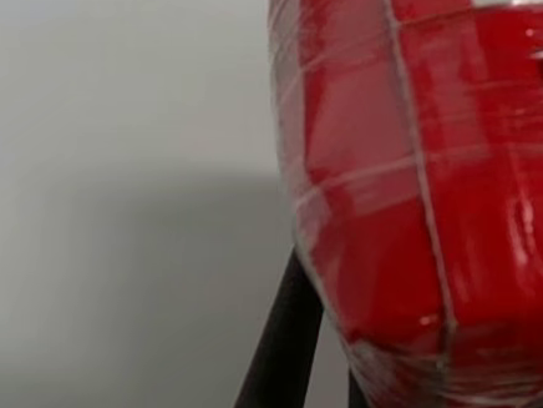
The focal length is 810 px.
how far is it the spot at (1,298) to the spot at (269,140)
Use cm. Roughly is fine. 6
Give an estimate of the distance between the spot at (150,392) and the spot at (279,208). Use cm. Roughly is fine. 4
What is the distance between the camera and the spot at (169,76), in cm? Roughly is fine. 19
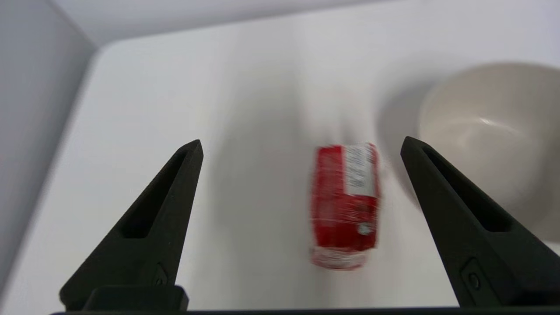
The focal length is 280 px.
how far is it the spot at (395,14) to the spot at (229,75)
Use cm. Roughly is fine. 19
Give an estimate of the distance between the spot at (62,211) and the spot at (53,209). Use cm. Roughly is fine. 1
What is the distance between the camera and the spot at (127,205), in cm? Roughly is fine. 24
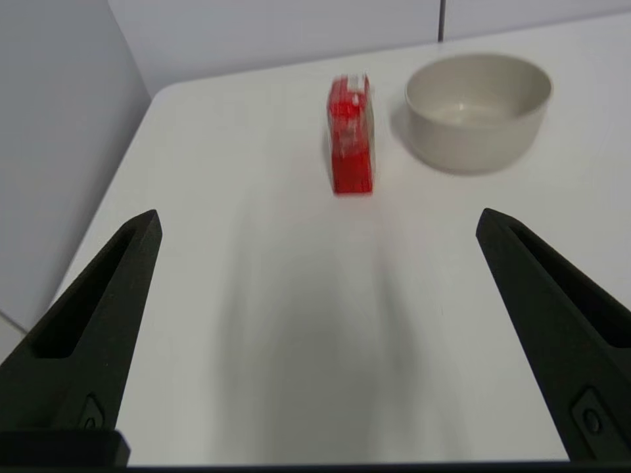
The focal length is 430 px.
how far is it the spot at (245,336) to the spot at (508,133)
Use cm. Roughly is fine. 24
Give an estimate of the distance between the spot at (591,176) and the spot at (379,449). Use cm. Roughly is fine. 27
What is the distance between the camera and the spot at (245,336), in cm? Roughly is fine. 29
